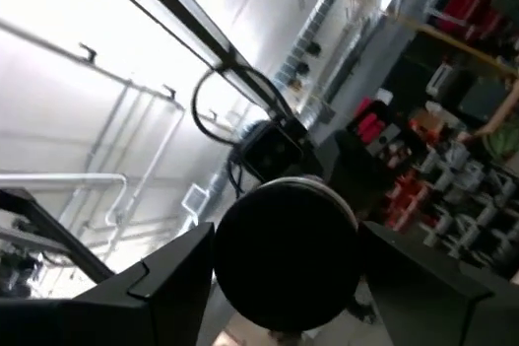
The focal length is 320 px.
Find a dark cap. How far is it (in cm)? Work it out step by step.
Pixel: (289, 250)
Edge pixels: (214, 254), (359, 254)
Span in the image = 359 - 214 = 145 px
Actual span ≈ 4.1 cm
Depth = focal length × actual span / span in the image = 320 × 4.1 / 145 = 9.0 cm
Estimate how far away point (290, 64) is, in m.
3.85
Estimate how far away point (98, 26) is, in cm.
215.3
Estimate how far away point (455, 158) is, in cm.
192.2
